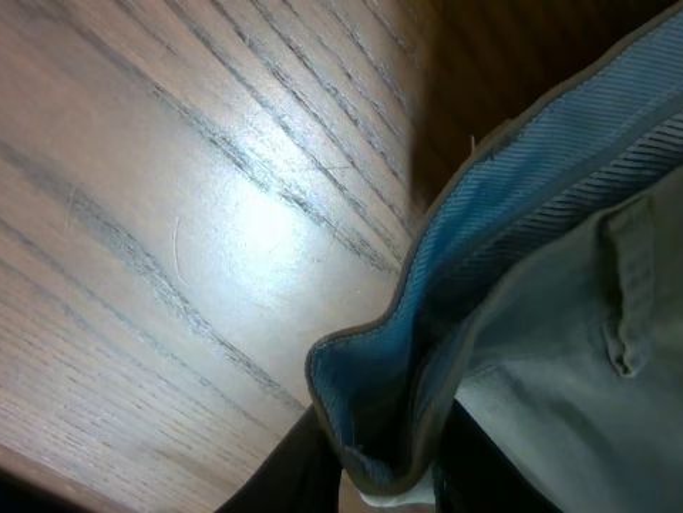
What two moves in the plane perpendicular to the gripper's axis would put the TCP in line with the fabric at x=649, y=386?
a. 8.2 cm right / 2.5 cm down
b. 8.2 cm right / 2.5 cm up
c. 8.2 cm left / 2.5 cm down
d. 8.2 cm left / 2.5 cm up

a.

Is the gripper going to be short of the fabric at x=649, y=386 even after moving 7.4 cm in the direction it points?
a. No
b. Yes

a.

